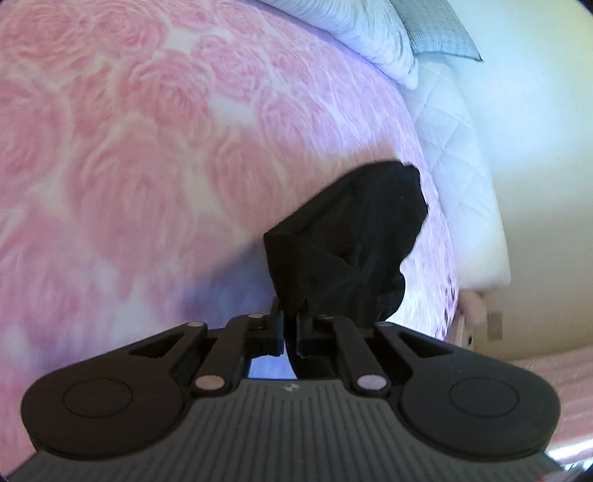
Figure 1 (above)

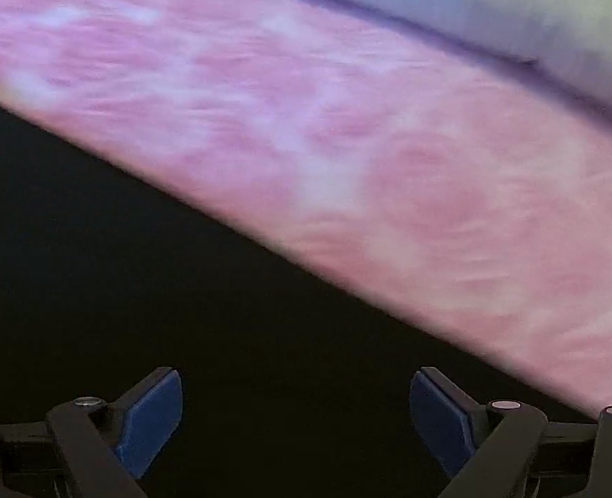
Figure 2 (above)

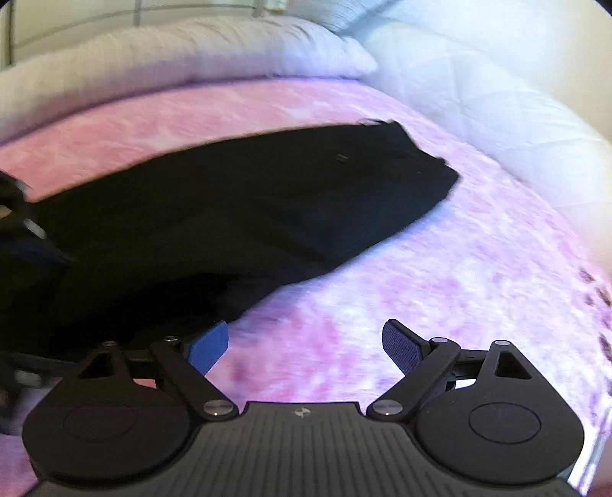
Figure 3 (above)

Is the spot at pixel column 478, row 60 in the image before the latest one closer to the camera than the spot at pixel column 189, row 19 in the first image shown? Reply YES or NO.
NO

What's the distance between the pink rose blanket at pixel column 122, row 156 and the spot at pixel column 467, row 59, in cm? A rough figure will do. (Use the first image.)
around 143 cm

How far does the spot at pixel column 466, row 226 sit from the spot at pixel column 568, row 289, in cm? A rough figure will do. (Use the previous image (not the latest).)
around 9 cm

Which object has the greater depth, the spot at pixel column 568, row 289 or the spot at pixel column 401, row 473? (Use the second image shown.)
the spot at pixel column 568, row 289

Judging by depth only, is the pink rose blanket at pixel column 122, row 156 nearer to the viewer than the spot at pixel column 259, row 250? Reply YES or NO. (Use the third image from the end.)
YES

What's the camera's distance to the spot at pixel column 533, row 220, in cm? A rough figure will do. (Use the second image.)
around 38 cm

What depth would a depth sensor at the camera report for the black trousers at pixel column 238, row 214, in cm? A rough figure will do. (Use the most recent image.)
around 23 cm

